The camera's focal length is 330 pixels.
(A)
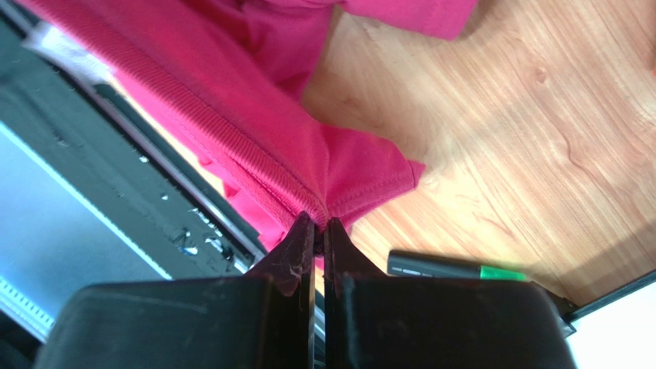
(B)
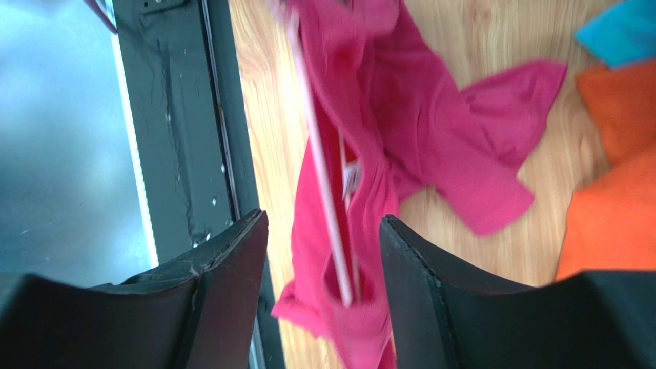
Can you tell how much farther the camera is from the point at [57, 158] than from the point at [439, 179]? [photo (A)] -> Compared with the point at [439, 179], the point at [57, 158] is farther from the lens by 0.117m.
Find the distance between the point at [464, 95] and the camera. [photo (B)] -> The distance between the camera and the point at [464, 95] comes out to 0.340m.
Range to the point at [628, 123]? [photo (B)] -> The estimated depth of the point at [628, 123] from the camera is 0.290m.
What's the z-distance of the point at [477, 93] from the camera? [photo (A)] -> Relative to the camera, the point at [477, 93] sits at a depth of 0.212m.
